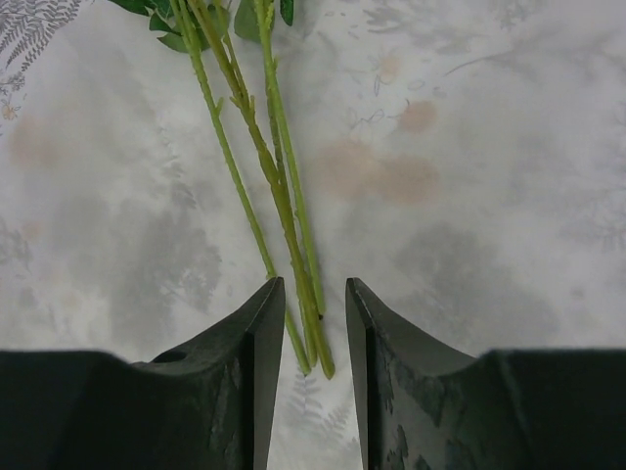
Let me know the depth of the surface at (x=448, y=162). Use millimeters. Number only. 219
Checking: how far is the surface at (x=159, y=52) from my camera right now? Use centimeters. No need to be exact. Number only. 29
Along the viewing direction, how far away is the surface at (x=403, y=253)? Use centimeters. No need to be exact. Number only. 22
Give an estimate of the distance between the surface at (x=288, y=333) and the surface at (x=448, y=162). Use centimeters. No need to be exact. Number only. 14
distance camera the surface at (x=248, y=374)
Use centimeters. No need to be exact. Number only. 8
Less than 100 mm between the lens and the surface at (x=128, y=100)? nope
